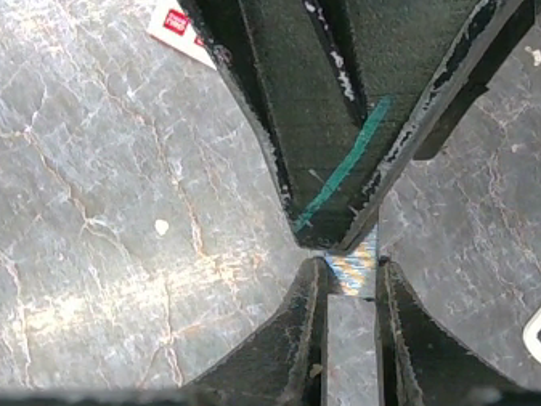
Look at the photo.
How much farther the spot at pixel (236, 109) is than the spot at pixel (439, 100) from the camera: 20.9 centimeters.
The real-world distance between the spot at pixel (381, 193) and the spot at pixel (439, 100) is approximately 2.5 centimeters.
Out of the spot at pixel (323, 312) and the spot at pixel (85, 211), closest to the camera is the spot at pixel (323, 312).
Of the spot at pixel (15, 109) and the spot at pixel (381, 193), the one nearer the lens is the spot at pixel (381, 193).
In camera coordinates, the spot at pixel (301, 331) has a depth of 10.1 centimeters.
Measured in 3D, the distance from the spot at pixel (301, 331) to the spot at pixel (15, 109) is 26.3 centimeters.
